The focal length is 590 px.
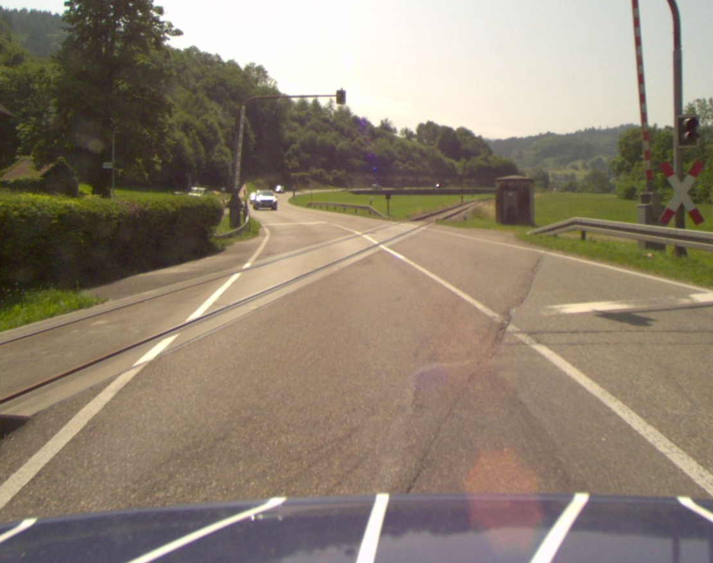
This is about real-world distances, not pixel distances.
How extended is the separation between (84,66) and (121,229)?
196ft

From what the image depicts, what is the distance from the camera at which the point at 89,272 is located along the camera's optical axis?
11053mm

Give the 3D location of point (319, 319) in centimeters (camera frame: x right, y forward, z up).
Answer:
(-47, 774, -45)

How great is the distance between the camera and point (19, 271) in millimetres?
9427

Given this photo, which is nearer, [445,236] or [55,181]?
[445,236]

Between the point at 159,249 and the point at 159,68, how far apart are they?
172 ft

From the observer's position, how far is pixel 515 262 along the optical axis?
12.2 m

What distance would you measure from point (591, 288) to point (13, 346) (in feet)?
25.2

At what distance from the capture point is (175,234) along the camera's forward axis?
13.8 metres

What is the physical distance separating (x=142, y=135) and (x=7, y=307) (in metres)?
51.9

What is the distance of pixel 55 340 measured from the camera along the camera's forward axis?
23.0 ft

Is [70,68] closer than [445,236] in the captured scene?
No

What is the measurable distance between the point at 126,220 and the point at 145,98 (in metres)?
52.6

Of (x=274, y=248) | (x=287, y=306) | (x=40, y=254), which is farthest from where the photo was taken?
(x=274, y=248)

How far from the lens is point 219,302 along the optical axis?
913cm

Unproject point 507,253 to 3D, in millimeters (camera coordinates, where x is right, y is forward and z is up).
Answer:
(3570, 13769, 696)

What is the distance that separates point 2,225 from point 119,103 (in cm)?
5280

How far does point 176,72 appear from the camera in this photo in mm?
58401

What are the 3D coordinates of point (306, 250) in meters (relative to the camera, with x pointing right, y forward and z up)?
(-1.37, 16.53, 0.93)

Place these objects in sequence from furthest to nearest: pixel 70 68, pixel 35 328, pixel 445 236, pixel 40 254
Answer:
pixel 70 68
pixel 445 236
pixel 40 254
pixel 35 328

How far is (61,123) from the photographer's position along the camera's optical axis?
180 feet

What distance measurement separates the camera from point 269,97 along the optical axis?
25560 millimetres

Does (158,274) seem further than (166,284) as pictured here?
Yes
